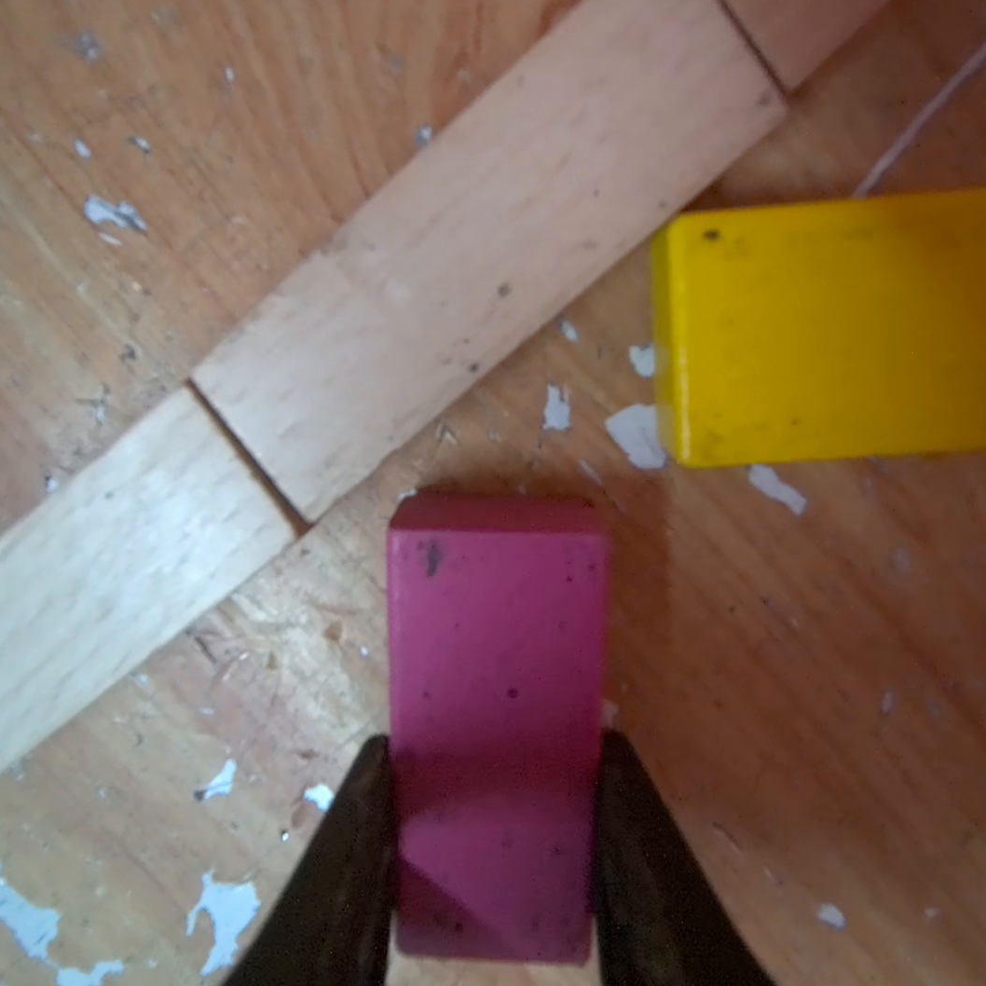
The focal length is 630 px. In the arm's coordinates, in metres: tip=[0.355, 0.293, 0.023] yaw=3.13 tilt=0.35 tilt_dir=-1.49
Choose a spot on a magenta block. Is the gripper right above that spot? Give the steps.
Magenta block: at (498, 643)
Where the gripper would land: (500, 770)
Gap right in the picture ≈ 0.001 m
Gap up in the picture ≈ 0.024 m
Picture right, in the arm's axes = (cos(yaw), sin(yaw)) = (cos(3.13), sin(3.13)) = (-1.000, 0.012)
Picture up, in the arm's axes = (-sin(yaw), cos(yaw)) = (-0.012, -1.000)
Move = gap right × picture right + gap up × picture up = 0.001 × (-1.000, 0.012) + 0.024 × (-0.012, -1.000) = (-0.001, -0.024) m
Goal = tip + move = (0.355, 0.293) + (-0.001, -0.024) = (0.354, 0.269) m
Distance to move = √((-0.001)² + (-0.024)²) = 0.024 m
Lined up (within 0.02 m)? 0.024 ≥ 0.02, so no
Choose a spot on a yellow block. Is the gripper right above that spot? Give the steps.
Yellow block: at (919, 313)
Where the gripper would land: (500, 770)
Gap right in the picture ≈ 0.051 m
Gap up in the picture ≈ 0.064 m
Picture right, in the arm's axes = (cos(yaw), sin(yaw)) = (cos(3.13), sin(3.13)) = (-1.000, 0.012)
Picture up, in the arm's axes = (-sin(yaw), cos(yaw)) = (-0.012, -1.000)
Move = gap right × picture right + gap up × picture up = 0.051 × (-1.000, 0.012) + 0.064 × (-0.012, -1.000) = (-0.052, -0.063) m
Goal = tip + move = (0.355, 0.293) + (-0.052, -0.063) = (0.303, 0.230) m
Distance to move = √((-0.052)² + (-0.063)²) = 0.082 m
Lined up (within 0.02 m)? 0.082 ≥ 0.02, so no
